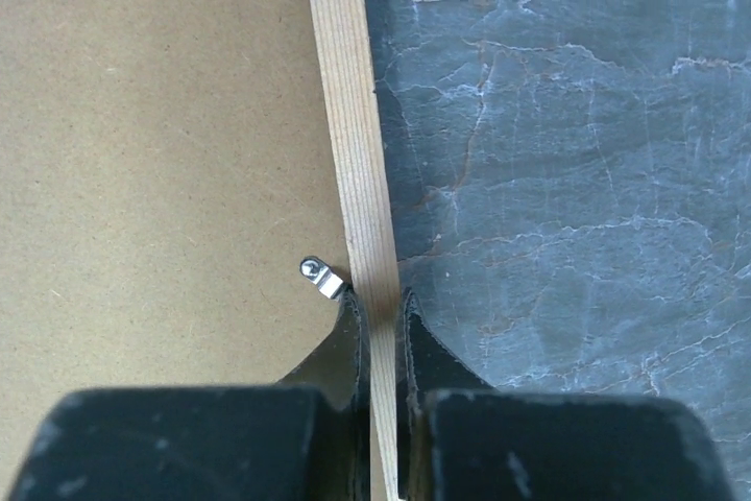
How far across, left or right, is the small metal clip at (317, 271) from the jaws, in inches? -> 0.9 in to the left.
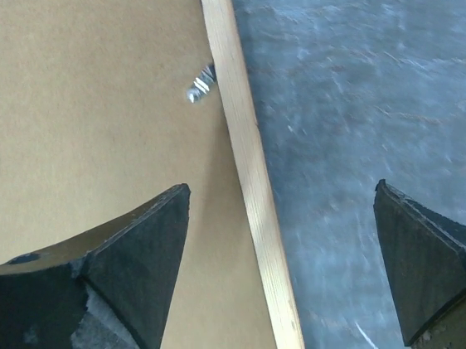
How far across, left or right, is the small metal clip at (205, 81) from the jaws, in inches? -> 1.6 in to the left.
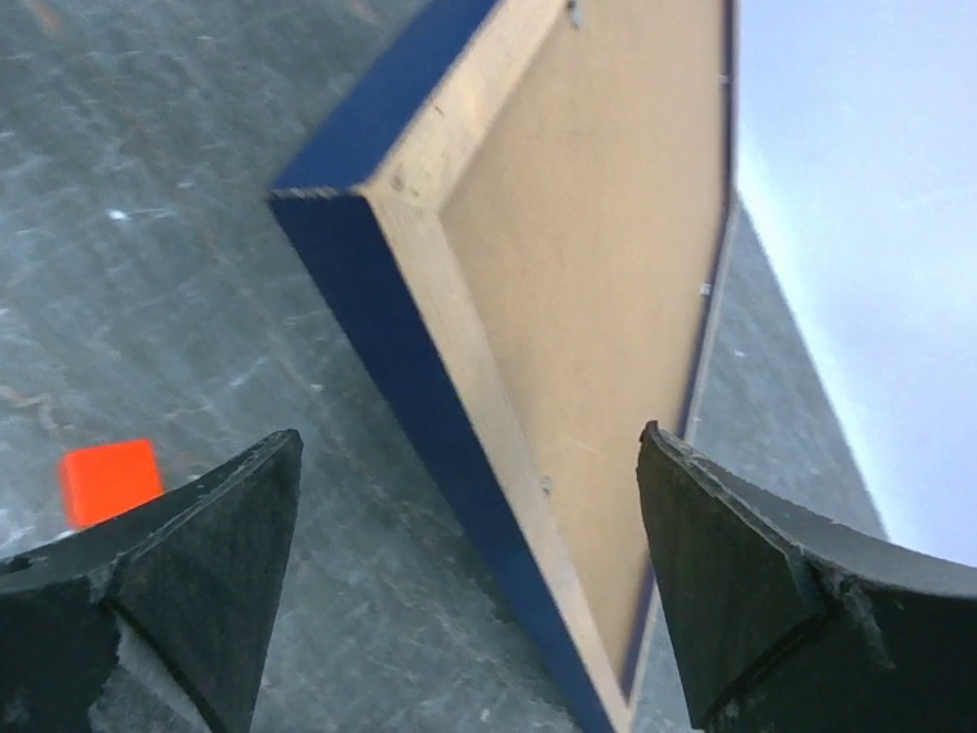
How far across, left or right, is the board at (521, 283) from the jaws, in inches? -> 0.5 in to the right.
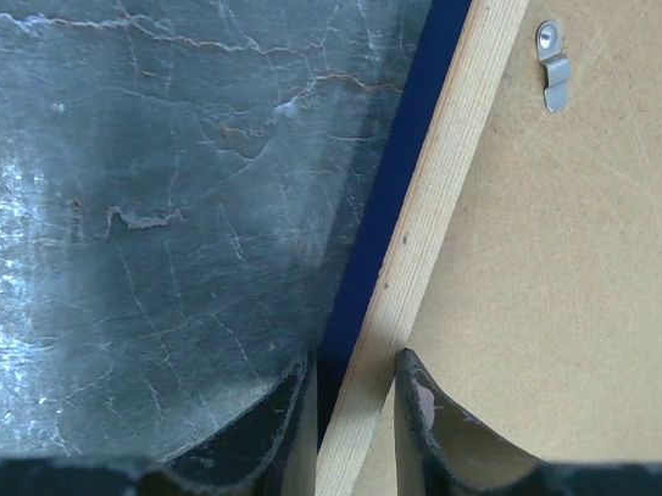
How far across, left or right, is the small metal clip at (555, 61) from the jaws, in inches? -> 2.1 in to the right.
